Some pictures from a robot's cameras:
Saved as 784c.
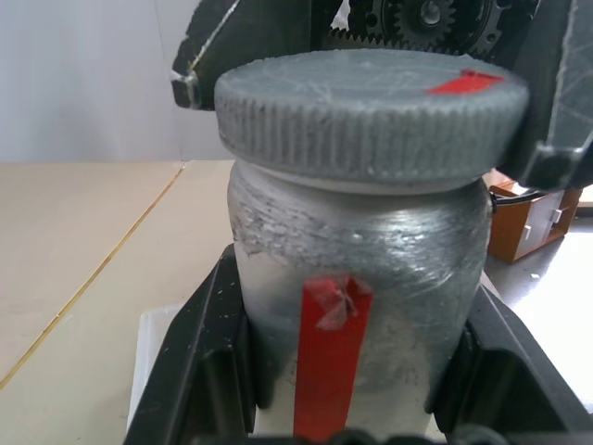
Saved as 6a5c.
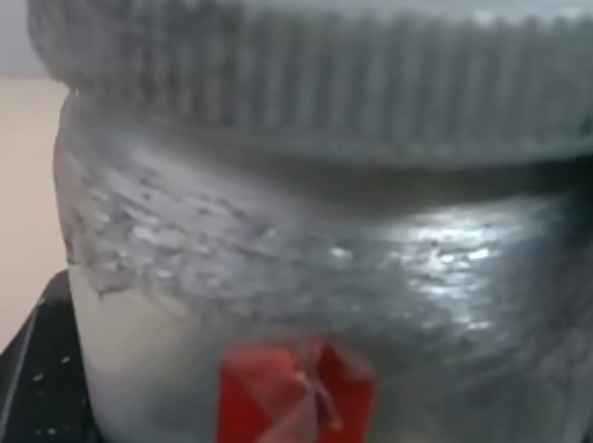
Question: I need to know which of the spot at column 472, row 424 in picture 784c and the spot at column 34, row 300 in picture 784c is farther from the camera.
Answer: the spot at column 34, row 300 in picture 784c

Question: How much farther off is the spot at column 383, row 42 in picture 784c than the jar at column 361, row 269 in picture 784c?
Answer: 4.1 cm

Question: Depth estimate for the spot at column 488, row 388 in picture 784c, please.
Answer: 6.1 cm

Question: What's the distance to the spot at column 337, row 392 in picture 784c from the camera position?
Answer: 6.1 cm

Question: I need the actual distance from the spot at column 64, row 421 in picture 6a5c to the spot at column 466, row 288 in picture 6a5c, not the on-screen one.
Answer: 3.3 cm

